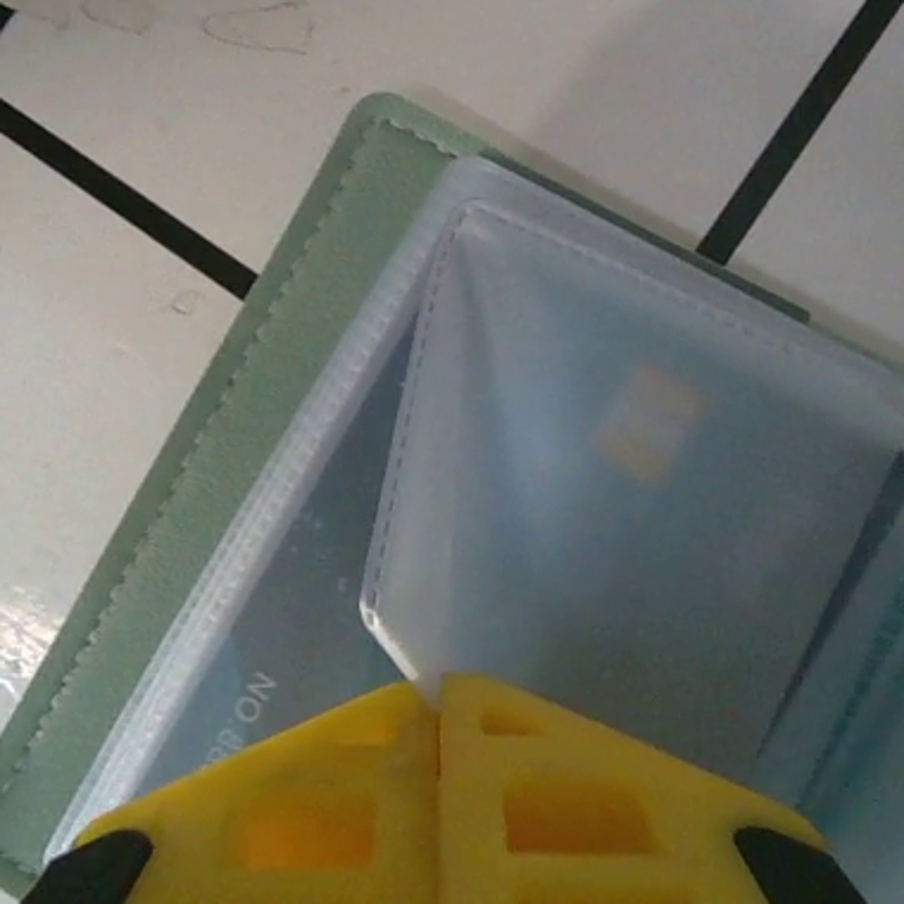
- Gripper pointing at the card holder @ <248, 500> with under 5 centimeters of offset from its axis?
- yep
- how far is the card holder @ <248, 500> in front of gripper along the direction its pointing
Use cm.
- 2.7 centimeters
